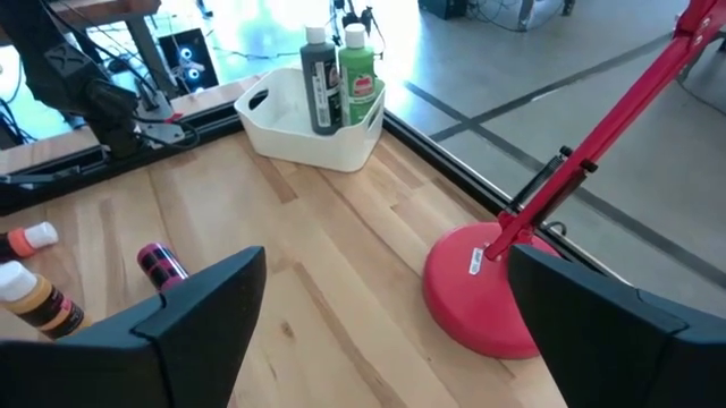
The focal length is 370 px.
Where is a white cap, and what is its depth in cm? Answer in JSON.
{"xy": [18, 281], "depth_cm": 30.6}
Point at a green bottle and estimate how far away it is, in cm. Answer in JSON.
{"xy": [356, 54], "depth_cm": 48.2}
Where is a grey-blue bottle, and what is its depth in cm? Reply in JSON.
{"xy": [319, 58], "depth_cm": 50.0}
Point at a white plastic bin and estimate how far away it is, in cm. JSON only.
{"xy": [276, 119], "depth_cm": 61.1}
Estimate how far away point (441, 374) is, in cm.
32.3
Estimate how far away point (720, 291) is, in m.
1.259
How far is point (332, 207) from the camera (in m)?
0.477
